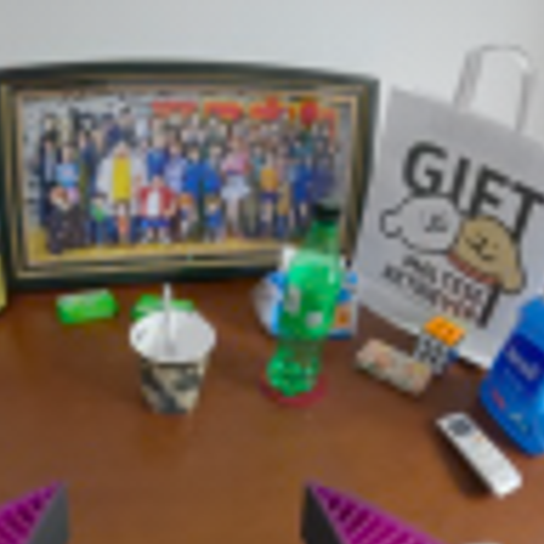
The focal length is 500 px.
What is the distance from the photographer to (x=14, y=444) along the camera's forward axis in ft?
1.538

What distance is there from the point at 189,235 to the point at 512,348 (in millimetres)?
517

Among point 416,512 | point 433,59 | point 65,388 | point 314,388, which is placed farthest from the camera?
point 433,59

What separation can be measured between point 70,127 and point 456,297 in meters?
0.622

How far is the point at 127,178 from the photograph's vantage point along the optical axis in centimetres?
72.3

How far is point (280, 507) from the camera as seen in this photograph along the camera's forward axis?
467 mm

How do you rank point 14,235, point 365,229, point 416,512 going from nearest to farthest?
point 416,512 → point 14,235 → point 365,229

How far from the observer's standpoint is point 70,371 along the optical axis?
1.929 ft

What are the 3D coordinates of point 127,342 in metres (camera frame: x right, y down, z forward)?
(-0.196, 0.097, 0.656)

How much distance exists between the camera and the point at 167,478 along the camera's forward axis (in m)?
0.475

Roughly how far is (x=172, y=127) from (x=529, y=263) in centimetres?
55.7

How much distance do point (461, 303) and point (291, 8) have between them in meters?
0.535

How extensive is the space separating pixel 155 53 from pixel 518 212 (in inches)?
22.71

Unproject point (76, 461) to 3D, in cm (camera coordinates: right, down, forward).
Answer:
(-20.3, 20.2, 47.0)

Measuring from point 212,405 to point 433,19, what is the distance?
79.6 cm

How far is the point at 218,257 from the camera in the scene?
2.697ft

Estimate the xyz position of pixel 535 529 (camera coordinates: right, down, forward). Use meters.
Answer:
(0.328, 0.290, 0.463)

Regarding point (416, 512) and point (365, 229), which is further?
point (365, 229)

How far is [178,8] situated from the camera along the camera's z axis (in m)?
0.680

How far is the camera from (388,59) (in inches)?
33.19

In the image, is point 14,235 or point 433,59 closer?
point 14,235

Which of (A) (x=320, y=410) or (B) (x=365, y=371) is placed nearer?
(A) (x=320, y=410)

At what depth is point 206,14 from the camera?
700mm
